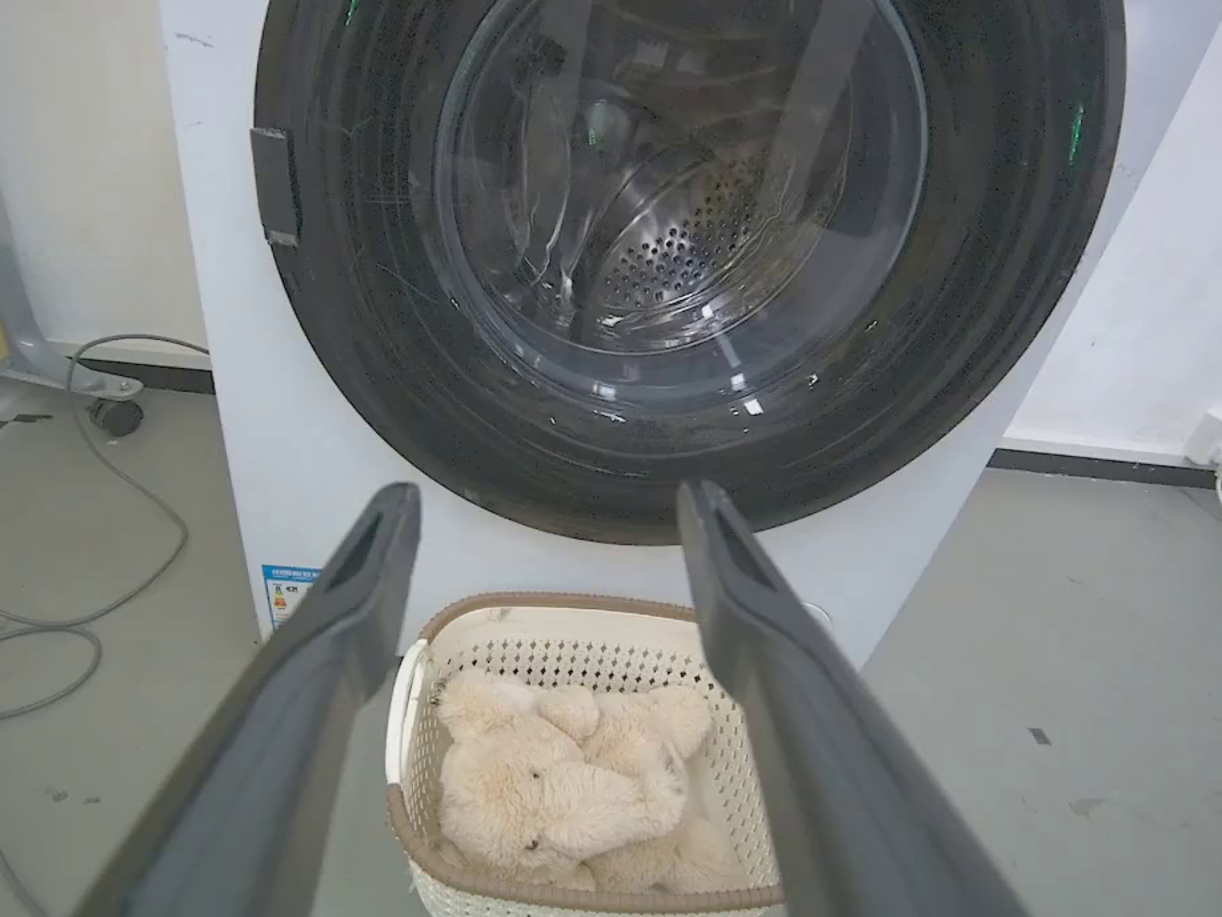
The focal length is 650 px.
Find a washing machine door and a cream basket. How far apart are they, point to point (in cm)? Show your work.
Washing machine door: pixel (1021, 268), depth ~ 40.6 cm
Cream basket: pixel (421, 880), depth ~ 41.2 cm
Difference across the image ~ 54.9 cm
Depth difference = 41.2 - 40.6 = 0.6 cm
Distance = sqrt(difference across the image**2 + depth difference**2) = sqrt(54.9**2 + 0.6**2) = 54.9 cm
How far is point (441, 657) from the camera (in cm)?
53.7
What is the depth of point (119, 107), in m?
0.843
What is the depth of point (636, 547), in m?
0.580
